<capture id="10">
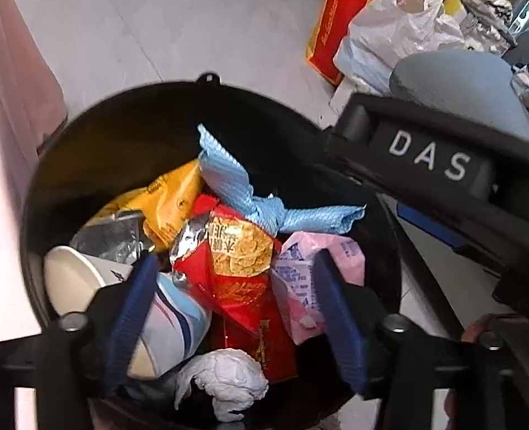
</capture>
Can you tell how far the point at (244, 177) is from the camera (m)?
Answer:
0.224
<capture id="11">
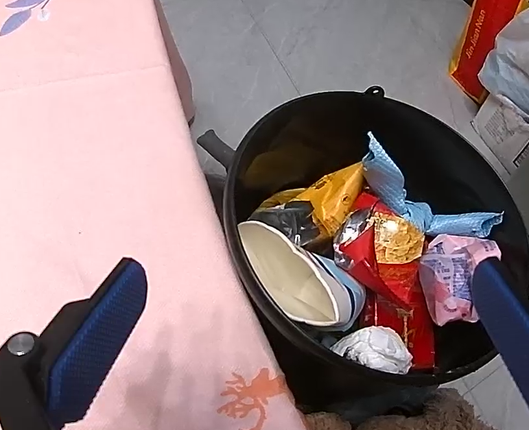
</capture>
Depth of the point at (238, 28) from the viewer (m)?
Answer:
0.997
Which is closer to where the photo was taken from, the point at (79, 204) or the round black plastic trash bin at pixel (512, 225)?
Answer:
point at (79, 204)
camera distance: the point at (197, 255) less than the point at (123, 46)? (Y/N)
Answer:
Y
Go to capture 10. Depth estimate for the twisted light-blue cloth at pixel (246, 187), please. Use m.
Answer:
0.232
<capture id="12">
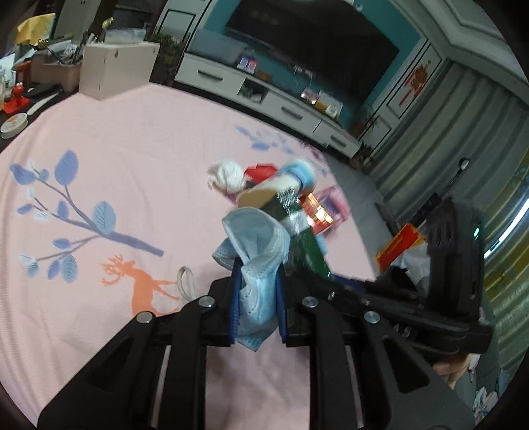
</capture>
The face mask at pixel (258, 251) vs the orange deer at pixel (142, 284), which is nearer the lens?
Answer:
face mask
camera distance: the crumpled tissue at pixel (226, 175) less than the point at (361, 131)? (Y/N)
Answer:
Y
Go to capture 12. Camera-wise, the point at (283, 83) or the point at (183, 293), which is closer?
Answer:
point at (183, 293)
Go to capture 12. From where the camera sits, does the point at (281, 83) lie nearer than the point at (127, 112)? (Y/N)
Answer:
N
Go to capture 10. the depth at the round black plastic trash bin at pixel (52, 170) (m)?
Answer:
0.150
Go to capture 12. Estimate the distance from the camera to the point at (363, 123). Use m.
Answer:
1.991
